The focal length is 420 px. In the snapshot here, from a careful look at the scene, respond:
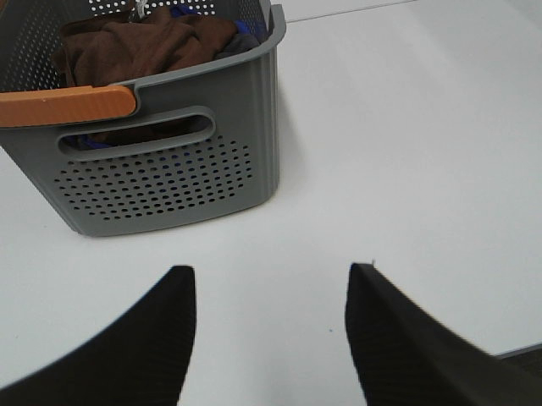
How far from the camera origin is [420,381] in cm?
7.1

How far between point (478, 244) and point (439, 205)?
5.3 cm

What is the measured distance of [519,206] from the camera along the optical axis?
0.436 metres

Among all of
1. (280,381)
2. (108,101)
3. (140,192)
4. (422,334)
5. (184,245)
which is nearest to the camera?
(422,334)

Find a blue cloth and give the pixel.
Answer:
(241,28)

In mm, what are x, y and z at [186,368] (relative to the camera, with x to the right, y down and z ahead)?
(-21, 47, 108)

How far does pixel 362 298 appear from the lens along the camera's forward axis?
104 mm

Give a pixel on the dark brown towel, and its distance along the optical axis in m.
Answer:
[145,46], 0.417 m

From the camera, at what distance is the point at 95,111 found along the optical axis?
297mm

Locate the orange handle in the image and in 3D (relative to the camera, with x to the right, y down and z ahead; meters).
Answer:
[69, 103], at (-0.138, -0.056, 0.290)

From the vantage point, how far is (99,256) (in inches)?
16.99

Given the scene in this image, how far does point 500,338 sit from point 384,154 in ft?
0.746

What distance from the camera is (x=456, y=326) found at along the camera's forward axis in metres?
0.361

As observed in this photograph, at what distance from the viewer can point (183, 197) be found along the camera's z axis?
40.4 centimetres

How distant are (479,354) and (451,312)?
0.329 m

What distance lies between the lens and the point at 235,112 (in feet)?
1.116

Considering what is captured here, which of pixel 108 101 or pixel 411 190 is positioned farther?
pixel 411 190

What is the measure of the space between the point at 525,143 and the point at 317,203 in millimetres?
259

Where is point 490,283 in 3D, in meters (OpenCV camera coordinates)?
(0.201, 0.090, 0.383)

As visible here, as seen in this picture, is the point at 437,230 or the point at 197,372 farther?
the point at 437,230
